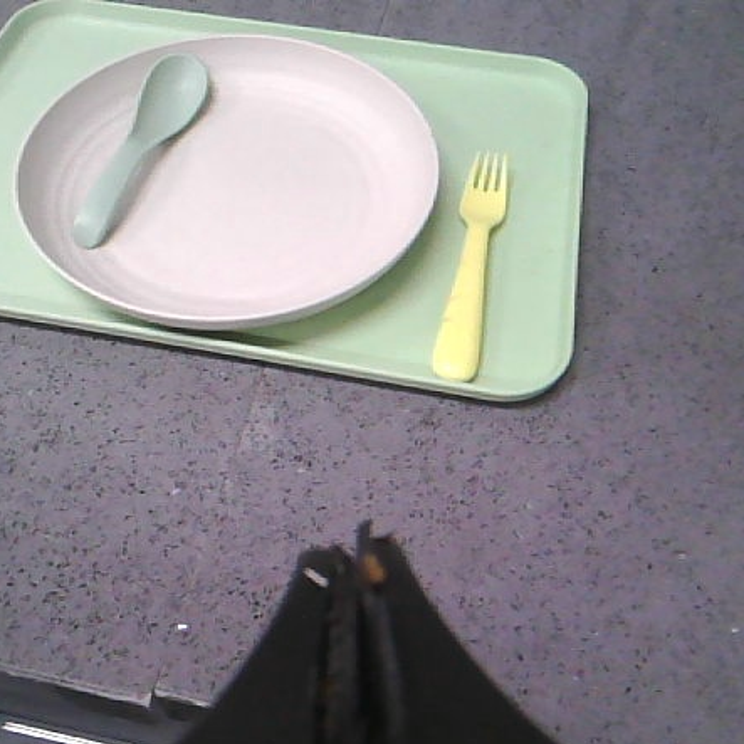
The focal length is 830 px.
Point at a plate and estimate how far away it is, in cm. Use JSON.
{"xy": [296, 188], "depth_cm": 46.9}
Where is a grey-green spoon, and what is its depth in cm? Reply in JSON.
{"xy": [177, 84], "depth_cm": 49.5}
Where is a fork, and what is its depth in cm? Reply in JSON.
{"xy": [455, 353], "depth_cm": 39.5}
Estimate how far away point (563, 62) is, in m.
0.540
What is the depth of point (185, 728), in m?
0.322
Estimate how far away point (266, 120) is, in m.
0.502
